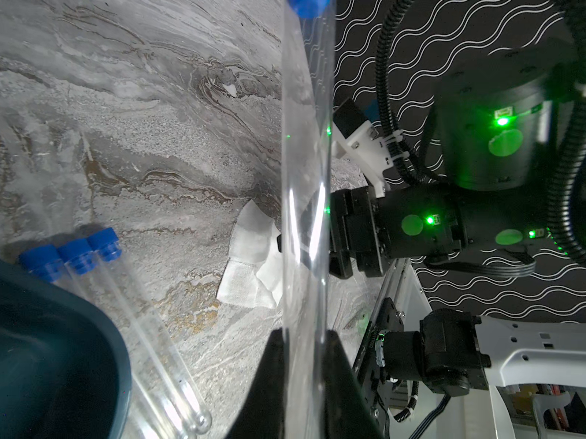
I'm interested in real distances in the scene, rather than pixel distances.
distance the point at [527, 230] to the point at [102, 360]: 26.3 centimetres
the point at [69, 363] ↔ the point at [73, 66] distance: 20.4 centimetres
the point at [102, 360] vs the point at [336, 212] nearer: the point at [102, 360]
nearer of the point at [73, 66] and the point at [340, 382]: the point at [340, 382]
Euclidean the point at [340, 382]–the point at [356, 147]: 20.0 centimetres
